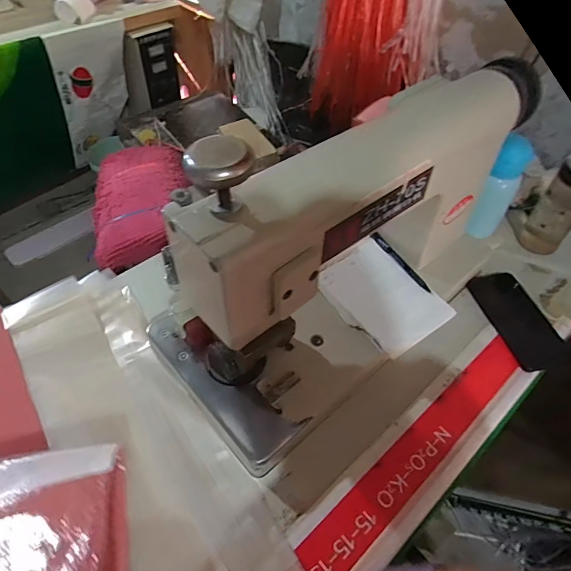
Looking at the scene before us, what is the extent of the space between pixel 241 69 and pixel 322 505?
4.883ft

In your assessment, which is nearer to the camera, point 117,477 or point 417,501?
point 117,477

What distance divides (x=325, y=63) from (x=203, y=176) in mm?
881

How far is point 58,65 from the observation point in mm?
1296

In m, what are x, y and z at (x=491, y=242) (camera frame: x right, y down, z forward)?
(0.342, -0.072, 0.694)

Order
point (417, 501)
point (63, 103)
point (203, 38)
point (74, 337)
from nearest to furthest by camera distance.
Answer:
point (417, 501) < point (74, 337) < point (63, 103) < point (203, 38)

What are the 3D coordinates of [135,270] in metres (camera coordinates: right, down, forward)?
(-0.233, -0.023, 0.648)

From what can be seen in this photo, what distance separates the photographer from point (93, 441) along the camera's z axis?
485mm

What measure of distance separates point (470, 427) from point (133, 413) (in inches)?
16.64

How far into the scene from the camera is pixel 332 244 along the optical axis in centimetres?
39.4

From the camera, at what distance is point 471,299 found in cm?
64.4

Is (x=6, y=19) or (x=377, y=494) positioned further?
(x=6, y=19)

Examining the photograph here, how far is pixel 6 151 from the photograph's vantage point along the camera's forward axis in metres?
1.449

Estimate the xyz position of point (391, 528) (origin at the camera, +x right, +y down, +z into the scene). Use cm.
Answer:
(11.4, 26.0, 45.1)

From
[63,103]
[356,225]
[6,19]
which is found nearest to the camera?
[356,225]

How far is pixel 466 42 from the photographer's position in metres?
0.950

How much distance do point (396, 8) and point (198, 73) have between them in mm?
1130

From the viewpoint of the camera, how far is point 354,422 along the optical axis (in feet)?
1.681

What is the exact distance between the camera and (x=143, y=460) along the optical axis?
0.485m

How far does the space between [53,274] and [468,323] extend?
1.548m

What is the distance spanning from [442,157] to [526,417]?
0.640 m

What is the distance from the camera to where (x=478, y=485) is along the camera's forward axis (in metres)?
1.037
